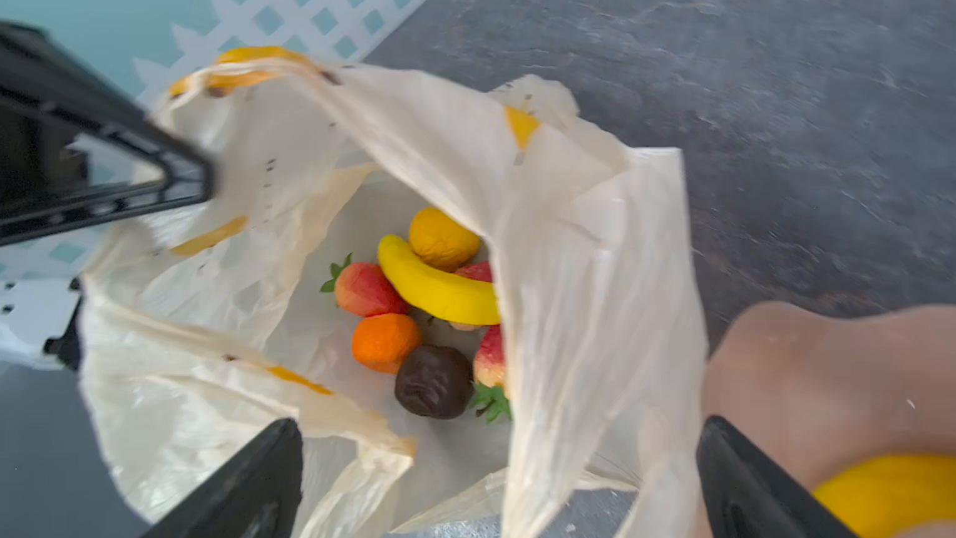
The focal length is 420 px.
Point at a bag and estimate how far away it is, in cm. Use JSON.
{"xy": [374, 116], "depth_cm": 14.7}
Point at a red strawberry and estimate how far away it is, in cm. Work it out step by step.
Position in the image: (365, 294)
Endpoints: (333, 275), (409, 307)
Span in the image = sqrt((409 - 333)**2 + (307 - 275)**2) = 82 px
Real span ~ 7.8 cm
Depth = focal length * real span / span in the image = 420 * 7.8 / 82 = 40.0 cm
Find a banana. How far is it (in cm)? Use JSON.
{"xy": [457, 299], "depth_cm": 32.9}
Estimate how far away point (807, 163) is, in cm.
34.7
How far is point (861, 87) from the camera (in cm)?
35.7
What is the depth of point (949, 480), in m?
0.22
